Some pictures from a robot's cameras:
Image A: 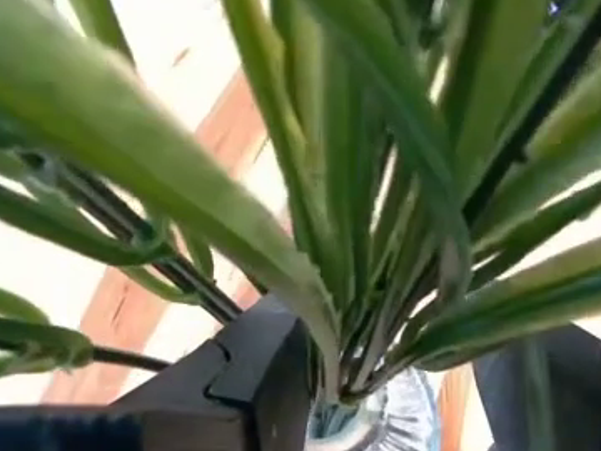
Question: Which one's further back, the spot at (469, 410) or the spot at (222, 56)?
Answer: the spot at (222, 56)

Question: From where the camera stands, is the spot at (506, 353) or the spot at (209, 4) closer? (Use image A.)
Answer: the spot at (506, 353)

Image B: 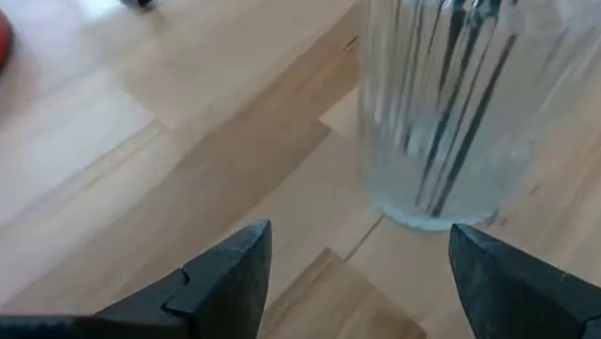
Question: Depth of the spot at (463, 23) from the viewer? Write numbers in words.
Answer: seven centimetres

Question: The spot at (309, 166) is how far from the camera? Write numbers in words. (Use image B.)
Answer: sixteen centimetres

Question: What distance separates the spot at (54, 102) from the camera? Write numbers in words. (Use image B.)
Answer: nineteen centimetres

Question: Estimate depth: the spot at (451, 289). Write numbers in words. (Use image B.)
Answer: twelve centimetres

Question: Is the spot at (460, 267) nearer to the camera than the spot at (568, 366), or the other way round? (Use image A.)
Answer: the spot at (568, 366)

